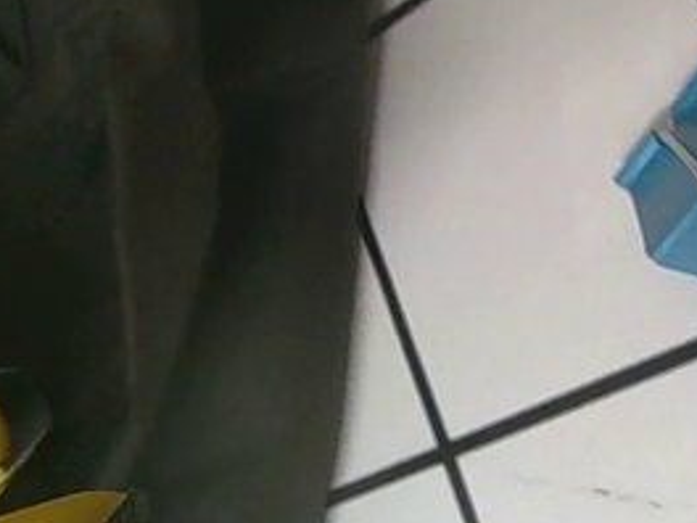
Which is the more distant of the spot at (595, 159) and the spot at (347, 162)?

The spot at (347, 162)

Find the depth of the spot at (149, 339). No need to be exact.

9 inches

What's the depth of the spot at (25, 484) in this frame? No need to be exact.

9 inches

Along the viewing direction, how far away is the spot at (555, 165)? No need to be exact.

9 inches

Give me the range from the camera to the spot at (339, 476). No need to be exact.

11 inches

